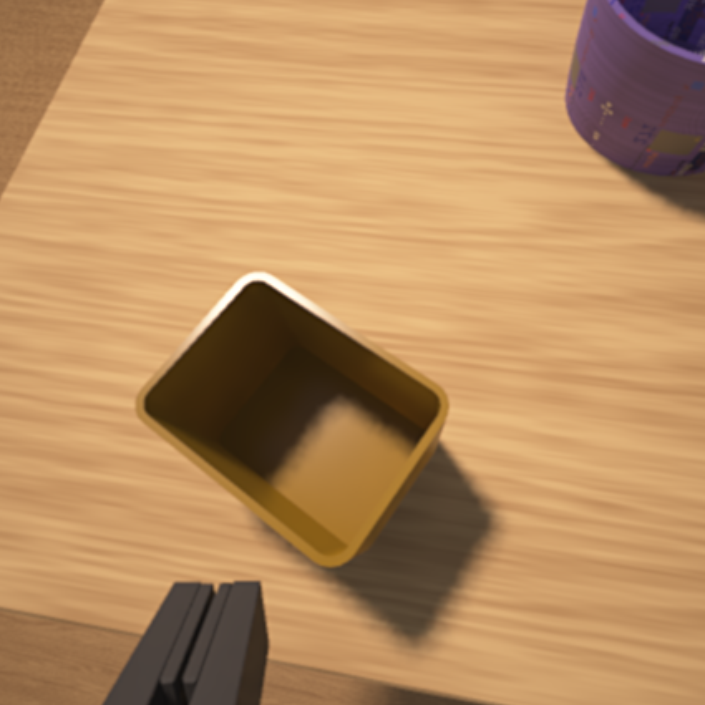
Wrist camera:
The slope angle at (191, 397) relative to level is 90 deg.
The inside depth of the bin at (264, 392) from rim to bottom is 7.2 cm.
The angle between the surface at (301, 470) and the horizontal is 0 deg.
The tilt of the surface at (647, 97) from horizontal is 87 deg.
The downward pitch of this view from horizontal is 68 deg.
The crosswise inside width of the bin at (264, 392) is 6.6 cm.
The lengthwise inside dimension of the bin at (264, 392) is 9.2 cm.
